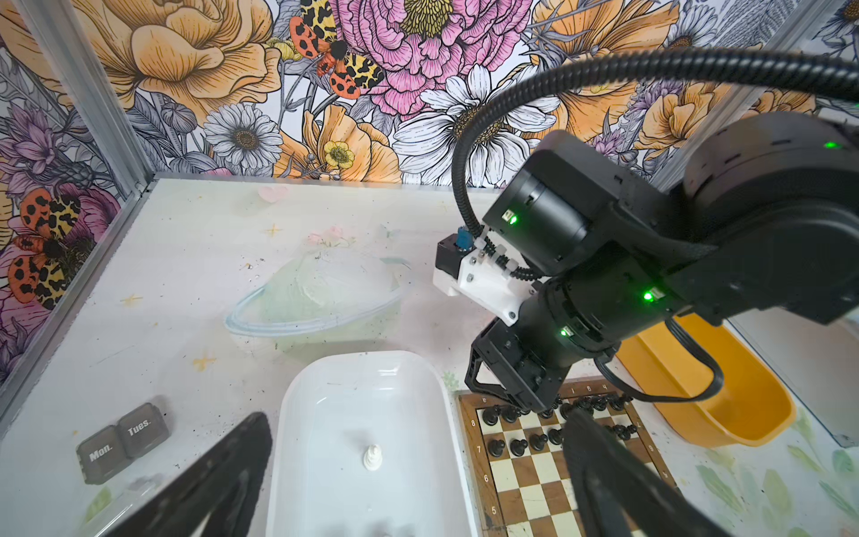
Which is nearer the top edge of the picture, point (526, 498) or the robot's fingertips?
The robot's fingertips.

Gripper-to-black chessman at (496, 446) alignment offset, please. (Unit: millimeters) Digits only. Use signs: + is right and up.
[89, -237]

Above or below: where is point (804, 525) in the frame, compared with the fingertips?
Below.

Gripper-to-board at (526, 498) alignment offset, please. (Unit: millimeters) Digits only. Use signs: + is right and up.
[114, -263]

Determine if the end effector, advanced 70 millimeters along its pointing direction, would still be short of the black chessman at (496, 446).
Yep.

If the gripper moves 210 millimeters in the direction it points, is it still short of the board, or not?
Nope.

